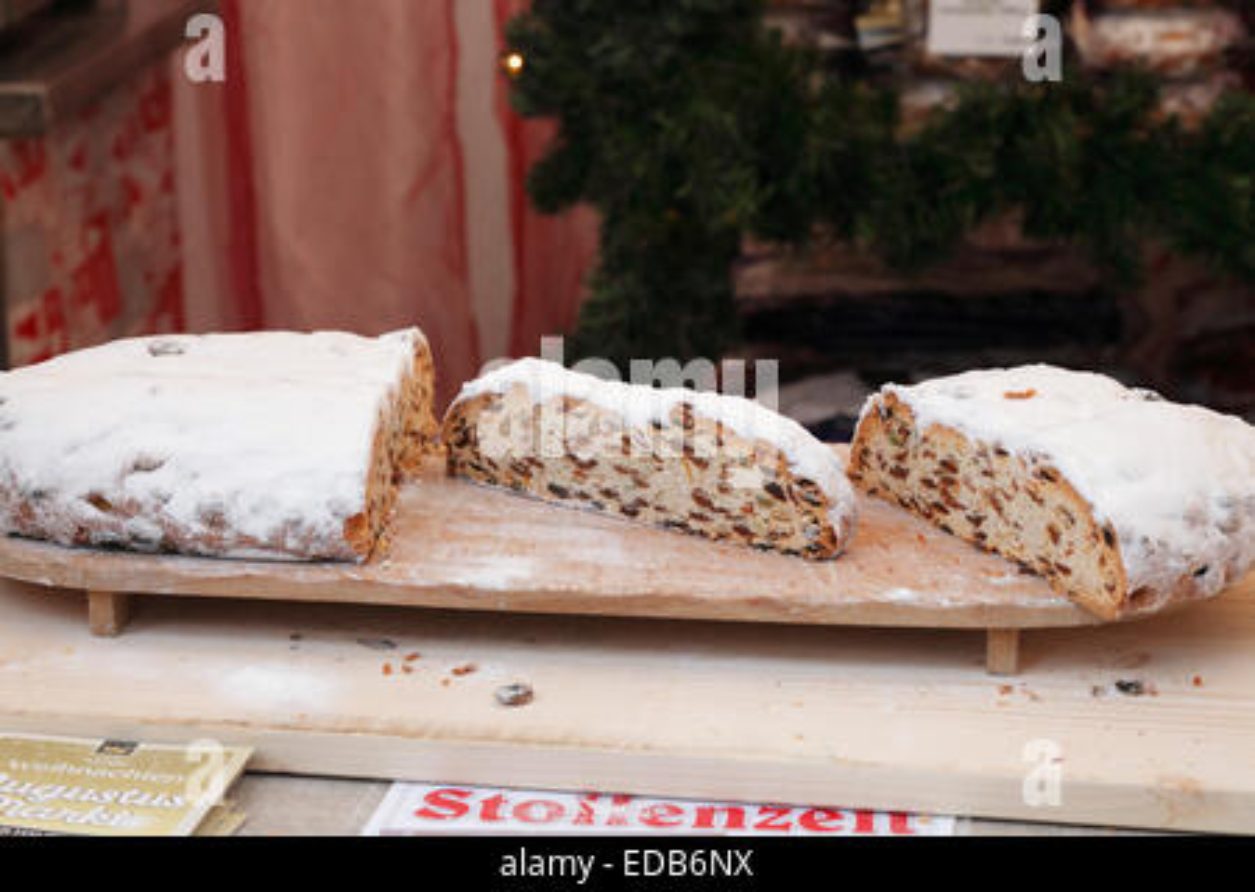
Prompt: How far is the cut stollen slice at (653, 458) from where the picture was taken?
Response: 100 centimeters.

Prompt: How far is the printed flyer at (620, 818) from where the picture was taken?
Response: 88 centimeters.

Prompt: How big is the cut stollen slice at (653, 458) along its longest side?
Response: 18 centimeters.

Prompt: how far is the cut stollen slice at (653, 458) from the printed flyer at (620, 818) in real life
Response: 19 centimeters.

